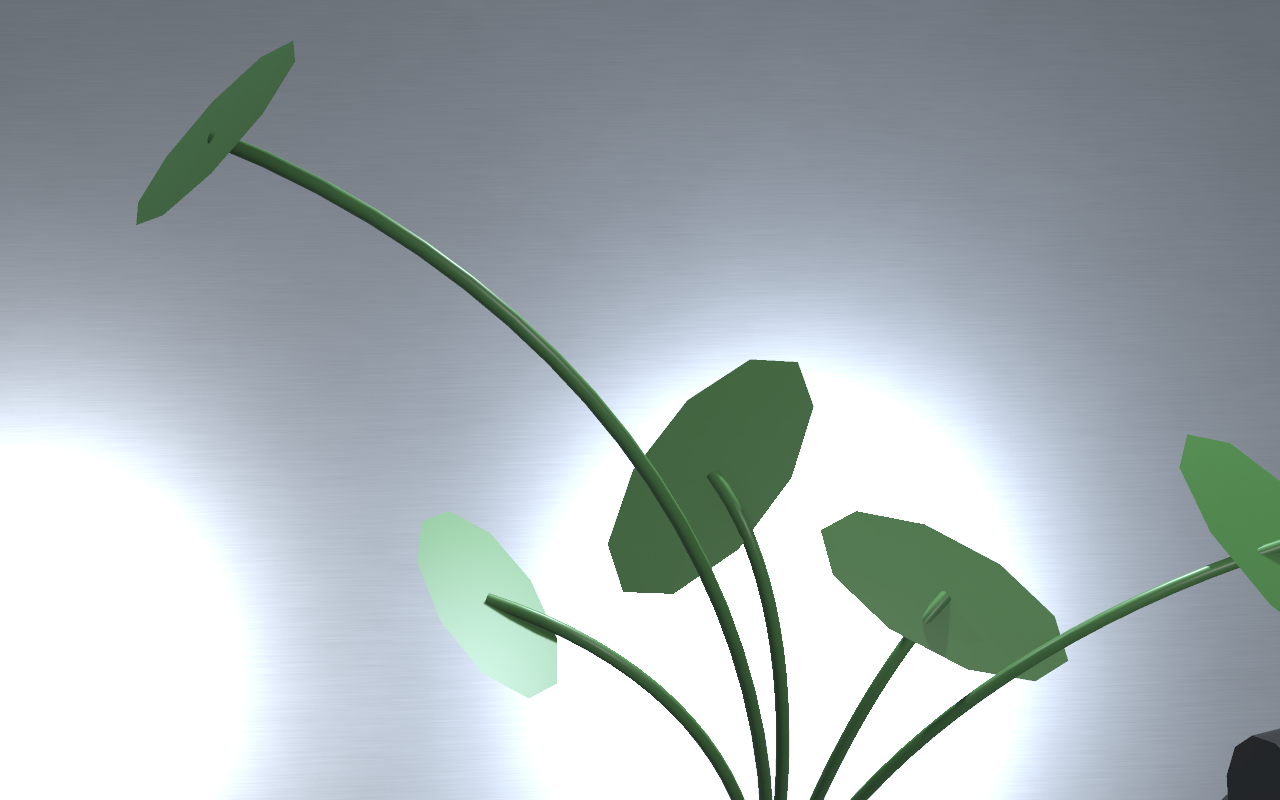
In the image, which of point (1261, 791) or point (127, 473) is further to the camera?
point (127, 473)

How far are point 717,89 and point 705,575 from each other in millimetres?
603

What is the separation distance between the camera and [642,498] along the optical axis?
58.3cm

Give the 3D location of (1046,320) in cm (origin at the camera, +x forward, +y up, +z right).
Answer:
(104.2, 3.9, 20.0)

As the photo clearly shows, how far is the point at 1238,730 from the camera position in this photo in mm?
909

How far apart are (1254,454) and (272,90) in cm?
64.3

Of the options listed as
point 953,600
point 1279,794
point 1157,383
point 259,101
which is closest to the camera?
point 259,101

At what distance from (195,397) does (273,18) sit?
0.255 meters

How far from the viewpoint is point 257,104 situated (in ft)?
1.610

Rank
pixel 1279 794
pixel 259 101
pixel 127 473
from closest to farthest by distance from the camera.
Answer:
pixel 259 101 < pixel 1279 794 < pixel 127 473

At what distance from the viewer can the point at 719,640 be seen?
0.920 metres

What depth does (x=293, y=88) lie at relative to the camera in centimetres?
110.4

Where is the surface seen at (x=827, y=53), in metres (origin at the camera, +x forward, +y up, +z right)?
(1.146, 0.187, 0.101)

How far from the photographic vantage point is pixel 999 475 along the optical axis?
0.983 metres

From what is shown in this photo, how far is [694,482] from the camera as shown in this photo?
0.587 metres

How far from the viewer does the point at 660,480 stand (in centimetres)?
53.9

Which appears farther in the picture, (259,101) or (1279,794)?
(1279,794)

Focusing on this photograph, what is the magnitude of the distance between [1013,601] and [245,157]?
0.268 metres

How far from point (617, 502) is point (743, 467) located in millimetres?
372

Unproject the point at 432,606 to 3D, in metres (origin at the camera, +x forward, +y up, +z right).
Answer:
(0.921, -0.090, -0.090)

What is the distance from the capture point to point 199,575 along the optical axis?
922 millimetres

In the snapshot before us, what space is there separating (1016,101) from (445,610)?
64.1 centimetres
